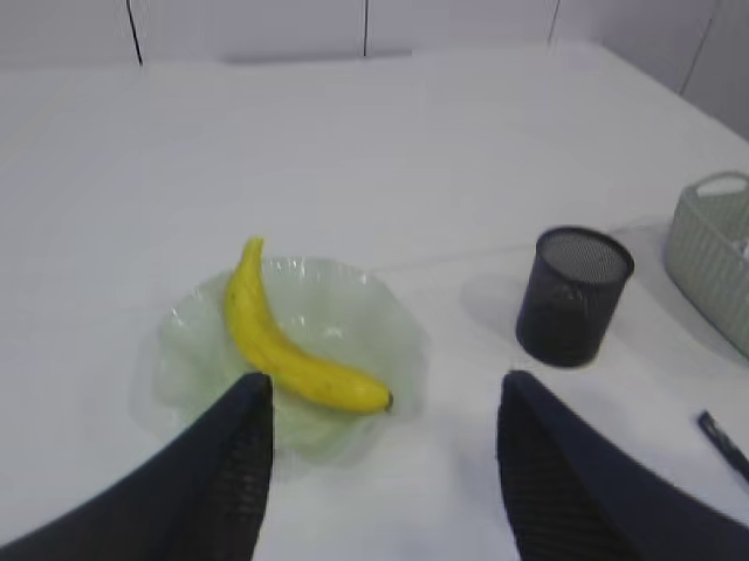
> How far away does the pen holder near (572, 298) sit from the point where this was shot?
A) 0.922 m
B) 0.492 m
B
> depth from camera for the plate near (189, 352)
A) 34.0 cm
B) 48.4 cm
B
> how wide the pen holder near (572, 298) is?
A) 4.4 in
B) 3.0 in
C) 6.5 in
B
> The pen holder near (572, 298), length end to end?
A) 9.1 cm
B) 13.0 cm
B
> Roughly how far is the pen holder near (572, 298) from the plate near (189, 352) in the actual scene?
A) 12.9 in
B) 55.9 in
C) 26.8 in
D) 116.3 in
A
